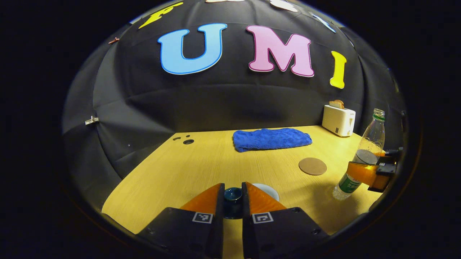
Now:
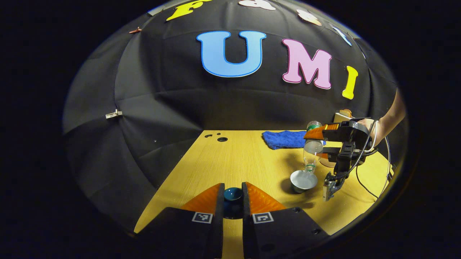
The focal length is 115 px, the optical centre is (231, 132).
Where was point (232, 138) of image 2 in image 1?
[199, 140]
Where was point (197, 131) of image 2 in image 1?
[168, 134]
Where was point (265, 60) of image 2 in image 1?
[227, 51]
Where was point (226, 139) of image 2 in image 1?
[192, 141]
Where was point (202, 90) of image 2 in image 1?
[165, 91]
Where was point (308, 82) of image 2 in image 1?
[283, 69]
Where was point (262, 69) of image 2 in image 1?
[224, 61]
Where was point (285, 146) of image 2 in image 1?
[254, 148]
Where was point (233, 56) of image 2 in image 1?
[191, 52]
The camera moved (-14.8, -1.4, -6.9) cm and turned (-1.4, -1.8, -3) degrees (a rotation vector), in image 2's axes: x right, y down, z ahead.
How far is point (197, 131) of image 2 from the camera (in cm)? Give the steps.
In image 1: (168, 134)
Lens distortion: too large to triangulate
Depth by eye ≈ 69.2 cm
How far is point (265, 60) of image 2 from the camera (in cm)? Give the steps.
In image 1: (227, 51)
Lens distortion: too large to triangulate
Depth by eye ≈ 43.3 cm
